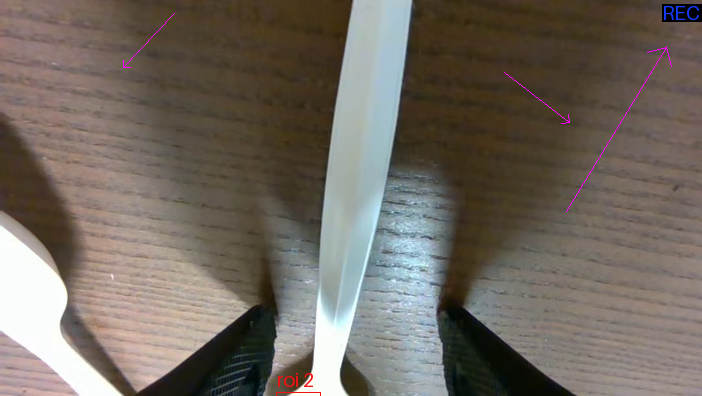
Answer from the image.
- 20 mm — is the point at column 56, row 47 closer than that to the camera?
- No.
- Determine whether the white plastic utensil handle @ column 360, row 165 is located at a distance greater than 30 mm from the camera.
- Yes.
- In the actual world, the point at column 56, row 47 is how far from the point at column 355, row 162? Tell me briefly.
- 55 mm
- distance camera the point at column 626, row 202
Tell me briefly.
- Somewhere near 74 mm.
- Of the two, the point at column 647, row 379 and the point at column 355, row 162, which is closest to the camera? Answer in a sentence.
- The point at column 355, row 162 is closer to the camera.
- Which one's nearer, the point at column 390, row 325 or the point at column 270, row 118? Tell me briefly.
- The point at column 270, row 118, I think.
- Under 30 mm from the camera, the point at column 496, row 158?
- No.
